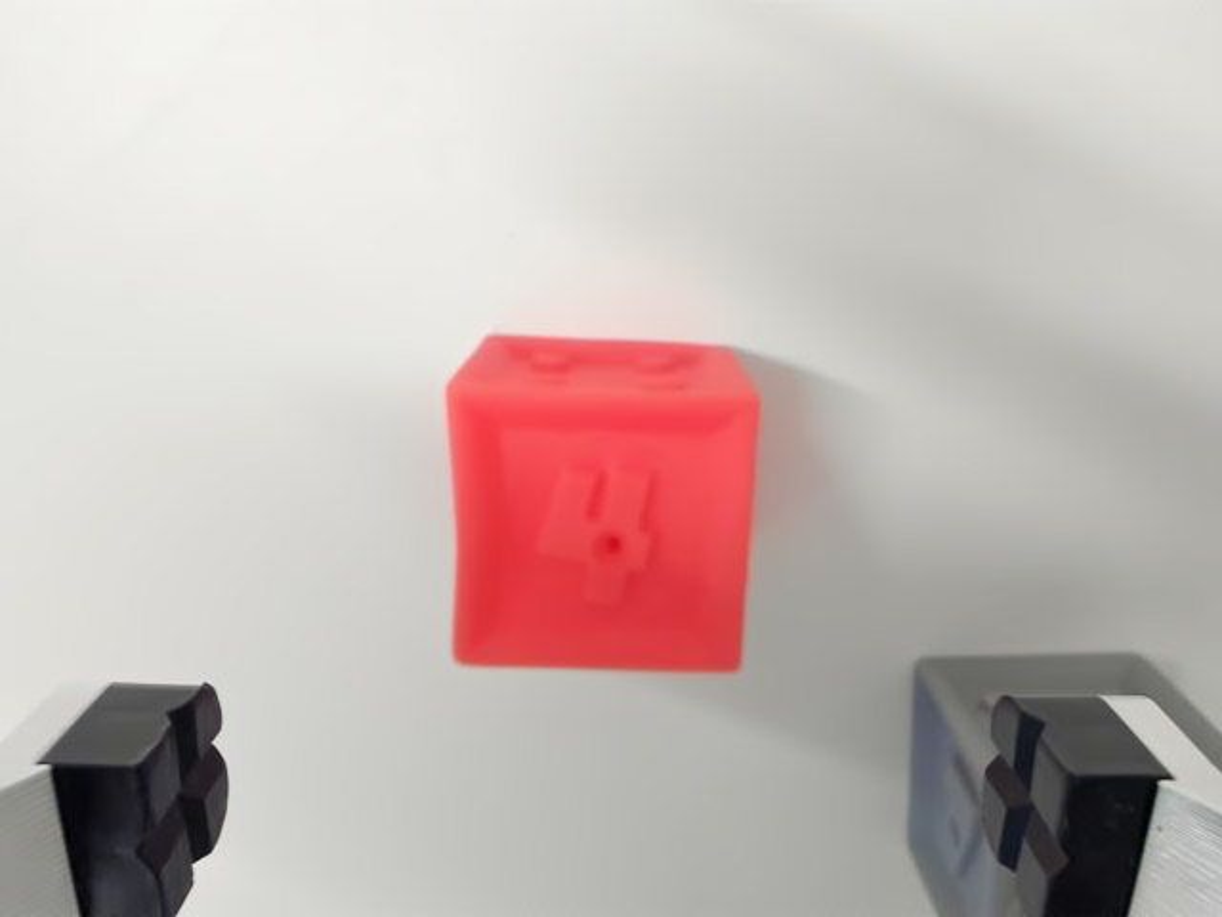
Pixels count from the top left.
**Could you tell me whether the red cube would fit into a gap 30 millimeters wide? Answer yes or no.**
No

